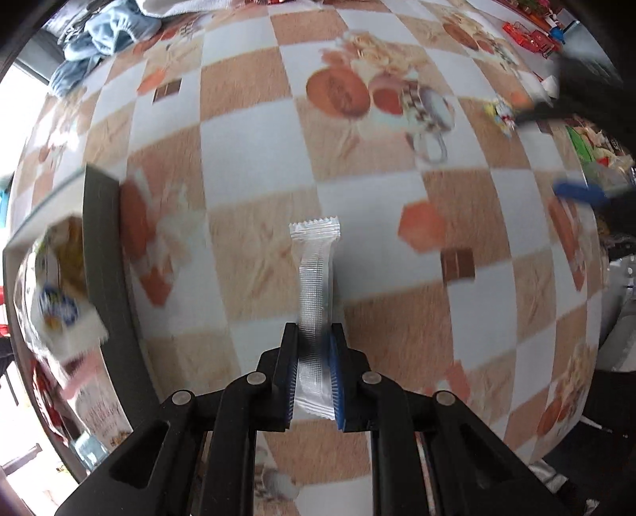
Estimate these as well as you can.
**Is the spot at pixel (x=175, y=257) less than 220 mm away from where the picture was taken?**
Yes.

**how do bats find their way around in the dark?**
many bats use echolocation, making calls and listening for the echoes.

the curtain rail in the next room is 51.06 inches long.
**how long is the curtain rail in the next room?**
the curtain rail is 51.06 inches long.

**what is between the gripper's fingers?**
a slim, silvery wrapped stick

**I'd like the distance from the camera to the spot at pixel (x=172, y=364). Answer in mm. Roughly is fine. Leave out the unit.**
127

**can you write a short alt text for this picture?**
a black gripper reaches toward a slim silvery packet above a table with a checked cloth.

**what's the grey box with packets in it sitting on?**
it's on the table, at the left side of the checked cloth.

